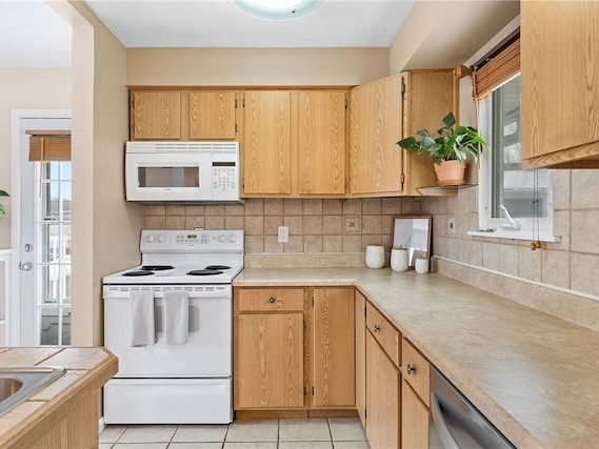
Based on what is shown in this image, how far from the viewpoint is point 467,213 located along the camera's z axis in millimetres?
2284

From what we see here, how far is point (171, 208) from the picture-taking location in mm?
3029

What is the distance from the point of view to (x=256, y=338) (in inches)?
94.8

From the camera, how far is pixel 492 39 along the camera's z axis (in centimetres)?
201

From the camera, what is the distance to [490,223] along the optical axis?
2118 millimetres

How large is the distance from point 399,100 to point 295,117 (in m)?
0.72

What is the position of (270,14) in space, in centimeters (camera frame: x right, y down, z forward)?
(-14, -100, 186)

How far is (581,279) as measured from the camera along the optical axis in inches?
54.2

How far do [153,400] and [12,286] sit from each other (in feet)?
5.69

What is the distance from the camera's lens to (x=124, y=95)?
8.90 ft

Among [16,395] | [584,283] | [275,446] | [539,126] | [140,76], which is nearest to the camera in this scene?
[16,395]

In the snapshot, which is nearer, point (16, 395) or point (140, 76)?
point (16, 395)

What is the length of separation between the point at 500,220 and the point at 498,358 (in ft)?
3.94

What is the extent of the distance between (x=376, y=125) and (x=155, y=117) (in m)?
1.54

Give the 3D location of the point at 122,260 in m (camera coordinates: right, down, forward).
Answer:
(-1.21, 0.25, 2.67)

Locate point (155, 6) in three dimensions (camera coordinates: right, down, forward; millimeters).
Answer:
(-826, -1246, 2230)

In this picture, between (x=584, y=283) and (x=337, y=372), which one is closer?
(x=584, y=283)

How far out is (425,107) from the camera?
248 cm

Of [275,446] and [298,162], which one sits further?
[298,162]

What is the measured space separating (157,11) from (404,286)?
212cm

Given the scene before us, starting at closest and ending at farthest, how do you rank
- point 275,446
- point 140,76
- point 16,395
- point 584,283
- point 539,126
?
point 16,395 < point 539,126 < point 584,283 < point 275,446 < point 140,76

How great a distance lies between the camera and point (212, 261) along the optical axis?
9.80 ft

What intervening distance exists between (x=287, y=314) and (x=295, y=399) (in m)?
0.52
